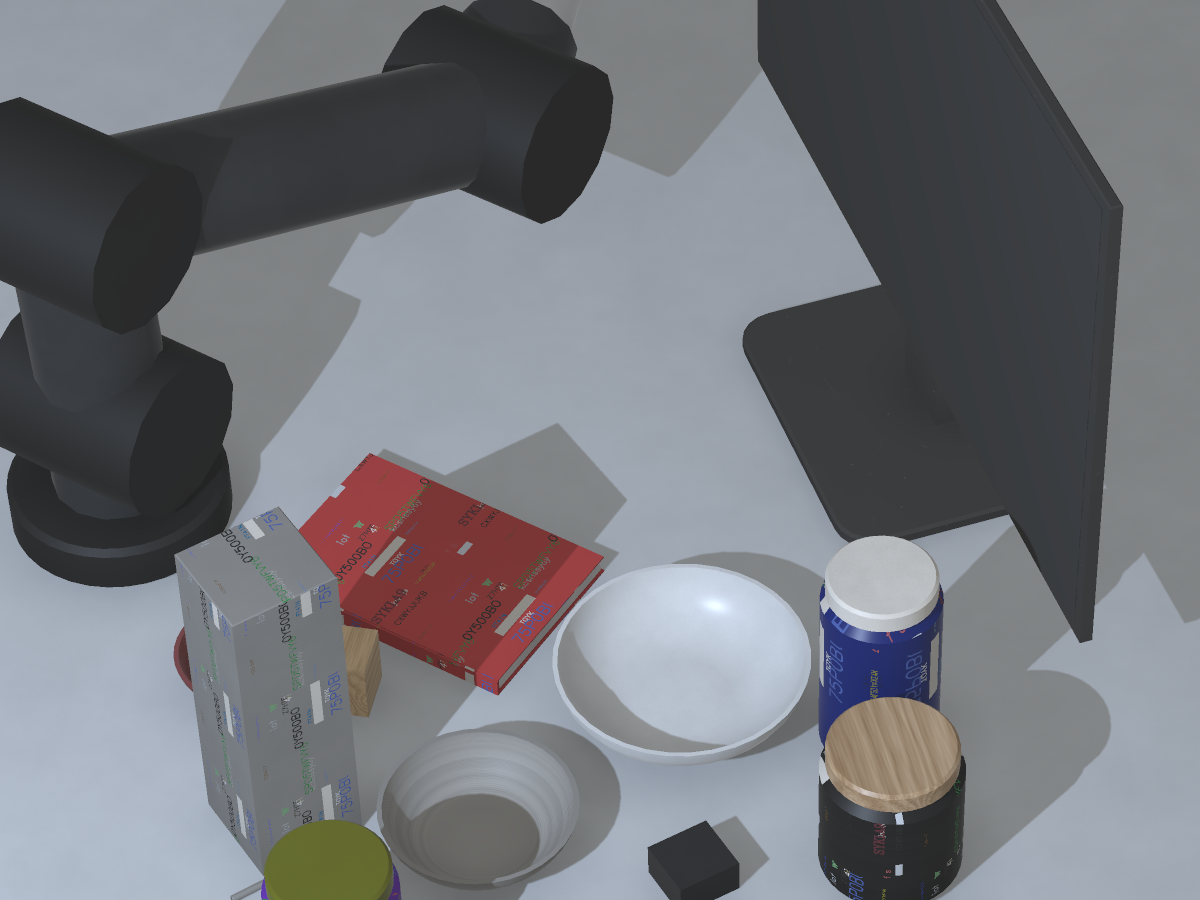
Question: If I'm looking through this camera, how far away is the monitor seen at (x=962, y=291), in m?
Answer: Around 2.79 m

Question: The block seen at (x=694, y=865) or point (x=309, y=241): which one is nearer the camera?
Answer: The block seen at (x=694, y=865)

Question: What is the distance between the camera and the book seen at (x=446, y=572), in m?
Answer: Around 2.87 m

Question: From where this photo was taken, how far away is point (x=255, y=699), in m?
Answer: Around 2.61 m

